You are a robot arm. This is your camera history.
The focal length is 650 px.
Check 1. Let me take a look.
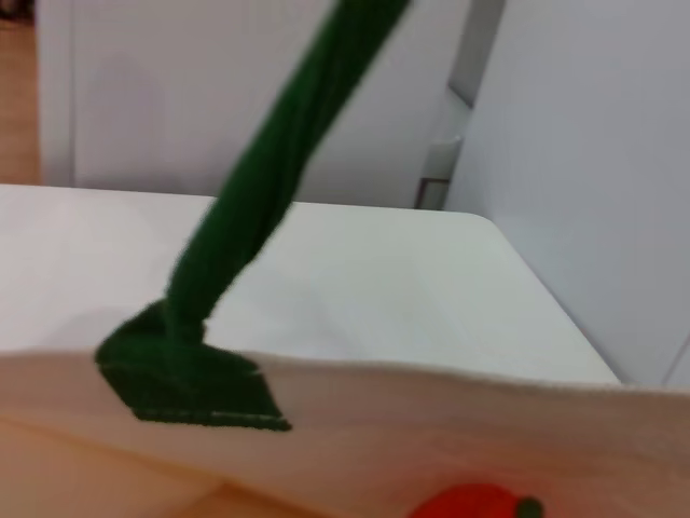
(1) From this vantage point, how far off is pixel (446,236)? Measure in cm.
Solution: approx. 65.6 cm
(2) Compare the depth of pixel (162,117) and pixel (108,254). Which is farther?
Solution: pixel (162,117)
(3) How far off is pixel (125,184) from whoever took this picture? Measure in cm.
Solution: approx. 67.0 cm
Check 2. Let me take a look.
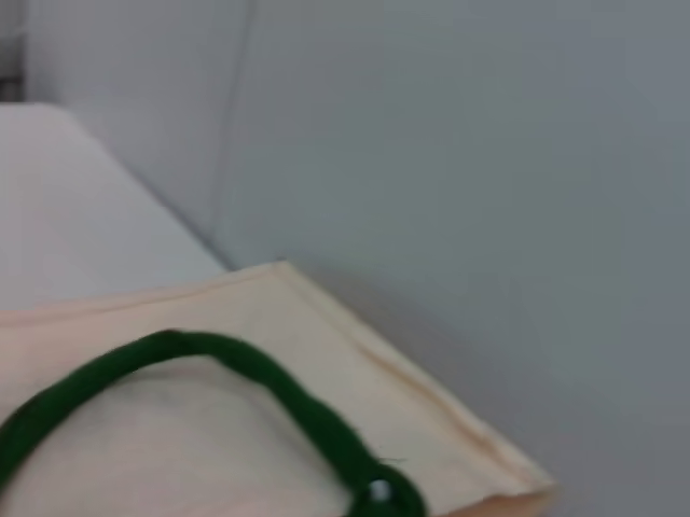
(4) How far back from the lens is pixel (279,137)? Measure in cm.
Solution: approx. 42.4 cm
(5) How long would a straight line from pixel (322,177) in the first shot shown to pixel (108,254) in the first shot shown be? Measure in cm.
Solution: approx. 27.7 cm
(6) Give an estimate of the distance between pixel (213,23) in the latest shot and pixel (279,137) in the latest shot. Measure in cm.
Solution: approx. 10.4 cm
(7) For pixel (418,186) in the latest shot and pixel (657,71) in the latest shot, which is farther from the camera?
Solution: pixel (418,186) in the latest shot
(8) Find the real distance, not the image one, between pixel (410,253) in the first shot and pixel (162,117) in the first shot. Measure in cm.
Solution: approx. 28.0 cm
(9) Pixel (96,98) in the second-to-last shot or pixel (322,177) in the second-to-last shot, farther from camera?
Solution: pixel (322,177) in the second-to-last shot
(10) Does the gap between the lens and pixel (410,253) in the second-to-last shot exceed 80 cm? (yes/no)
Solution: no
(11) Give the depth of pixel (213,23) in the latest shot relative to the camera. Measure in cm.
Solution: approx. 45.8 cm
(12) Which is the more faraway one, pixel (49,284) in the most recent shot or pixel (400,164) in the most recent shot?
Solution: pixel (49,284) in the most recent shot
